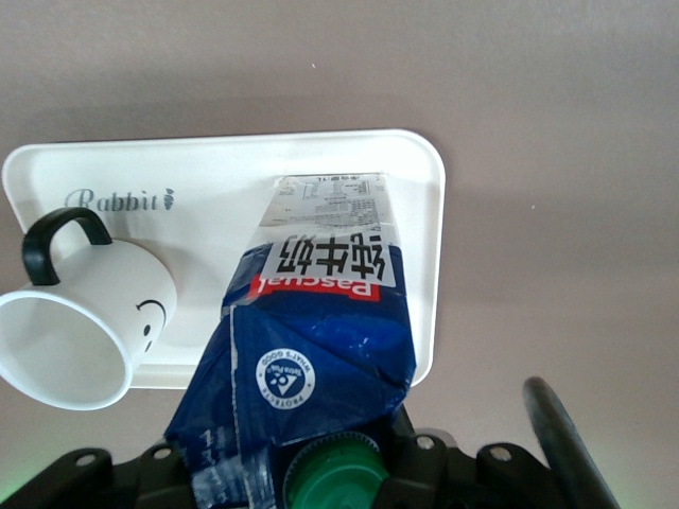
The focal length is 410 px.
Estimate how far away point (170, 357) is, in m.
0.365
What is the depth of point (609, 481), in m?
0.414
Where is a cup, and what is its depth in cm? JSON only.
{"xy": [79, 329], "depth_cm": 30.2}
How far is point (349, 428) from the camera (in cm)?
11.1
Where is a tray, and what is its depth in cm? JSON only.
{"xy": [187, 198], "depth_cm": 29.3}
